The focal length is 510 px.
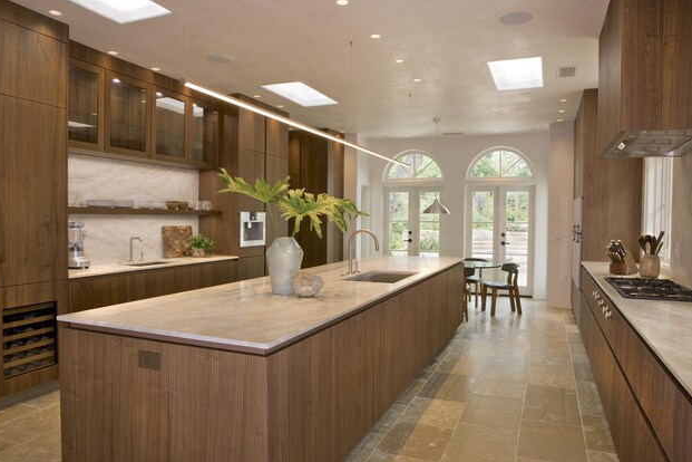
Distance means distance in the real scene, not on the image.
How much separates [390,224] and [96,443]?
8300 millimetres

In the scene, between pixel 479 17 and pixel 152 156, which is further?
pixel 152 156

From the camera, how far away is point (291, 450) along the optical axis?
2.06m

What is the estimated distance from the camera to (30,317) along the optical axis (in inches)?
153

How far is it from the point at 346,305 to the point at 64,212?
2.71 meters

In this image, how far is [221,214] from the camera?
20.9 feet

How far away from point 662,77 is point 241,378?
9.18 ft

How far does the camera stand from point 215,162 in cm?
633

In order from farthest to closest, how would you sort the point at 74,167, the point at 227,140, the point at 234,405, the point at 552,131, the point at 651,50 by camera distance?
the point at 552,131 > the point at 227,140 > the point at 74,167 > the point at 651,50 > the point at 234,405

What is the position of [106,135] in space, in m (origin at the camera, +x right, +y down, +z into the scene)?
(-2.23, -0.89, 4.71)

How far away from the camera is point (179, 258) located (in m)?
5.89

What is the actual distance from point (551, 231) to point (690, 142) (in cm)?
458

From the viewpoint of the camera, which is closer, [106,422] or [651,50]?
[106,422]

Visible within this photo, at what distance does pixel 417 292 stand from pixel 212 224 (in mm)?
3362

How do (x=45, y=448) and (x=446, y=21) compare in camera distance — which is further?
(x=446, y=21)

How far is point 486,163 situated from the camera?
31.0 ft

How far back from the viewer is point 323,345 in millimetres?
2338

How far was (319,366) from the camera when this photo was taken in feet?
7.51

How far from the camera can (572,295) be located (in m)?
7.34

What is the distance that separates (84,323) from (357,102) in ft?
17.0

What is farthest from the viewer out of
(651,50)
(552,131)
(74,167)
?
(552,131)

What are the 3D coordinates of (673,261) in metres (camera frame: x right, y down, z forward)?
(2.54, 0.24, 3.95)

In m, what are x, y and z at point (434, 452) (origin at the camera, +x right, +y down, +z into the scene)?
(0.51, 1.29, 2.98)
